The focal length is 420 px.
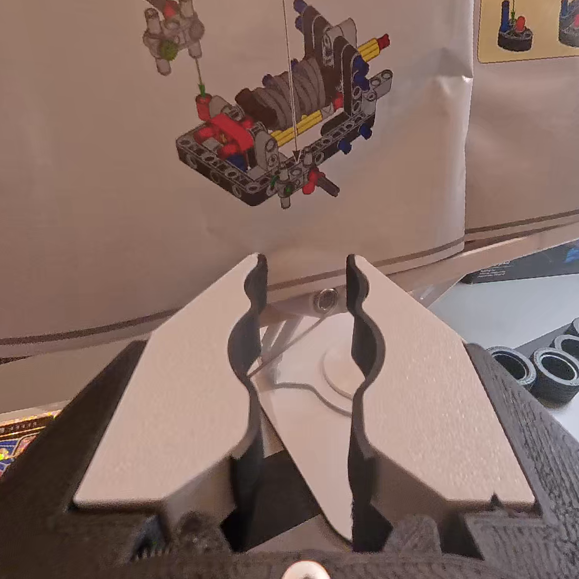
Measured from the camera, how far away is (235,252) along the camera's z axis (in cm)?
14.7

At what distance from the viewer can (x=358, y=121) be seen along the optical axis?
0.498 ft

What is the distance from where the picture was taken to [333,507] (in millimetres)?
258

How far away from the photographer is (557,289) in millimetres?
458

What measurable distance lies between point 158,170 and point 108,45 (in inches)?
1.32

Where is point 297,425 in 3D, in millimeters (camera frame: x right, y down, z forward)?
(7, 98, 301)

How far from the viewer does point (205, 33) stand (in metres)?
0.125

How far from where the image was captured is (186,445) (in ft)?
0.235

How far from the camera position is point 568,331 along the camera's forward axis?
1.293 feet

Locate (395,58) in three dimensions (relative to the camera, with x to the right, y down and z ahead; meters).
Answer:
(0.038, -0.081, 0.150)

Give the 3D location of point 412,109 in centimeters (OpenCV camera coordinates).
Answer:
(4.7, -6.8, 15.9)

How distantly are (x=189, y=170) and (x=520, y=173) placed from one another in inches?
6.16

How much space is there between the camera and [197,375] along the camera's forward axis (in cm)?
8.6

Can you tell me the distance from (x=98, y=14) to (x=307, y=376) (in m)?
0.265

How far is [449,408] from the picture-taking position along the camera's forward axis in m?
0.077
